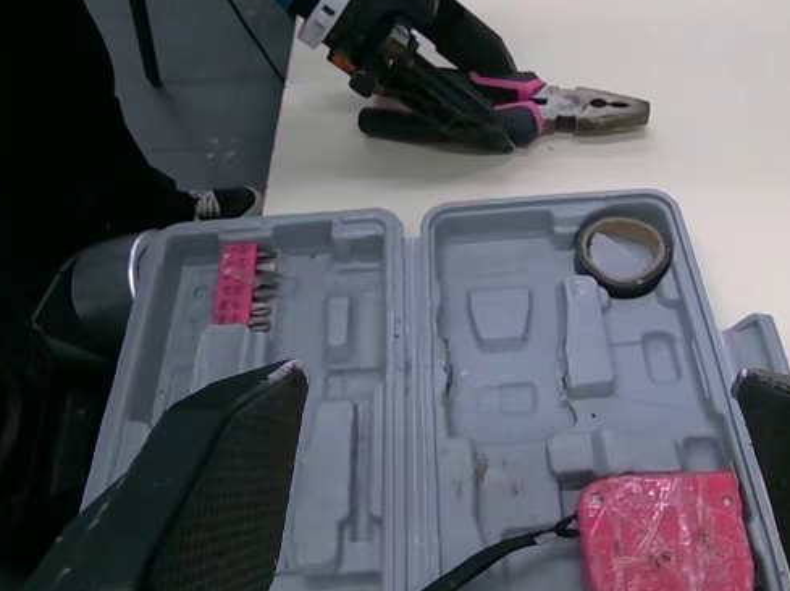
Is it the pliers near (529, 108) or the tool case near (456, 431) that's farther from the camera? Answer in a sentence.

Of the pliers near (529, 108) and the tool case near (456, 431), the more remote from the camera is the pliers.

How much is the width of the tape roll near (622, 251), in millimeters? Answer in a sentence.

To fit around the tape roll near (622, 251), the fingers should spread 44 mm.

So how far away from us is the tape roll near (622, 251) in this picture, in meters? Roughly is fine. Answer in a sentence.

The range from the camera to the tape roll near (622, 251) is 0.29 m.

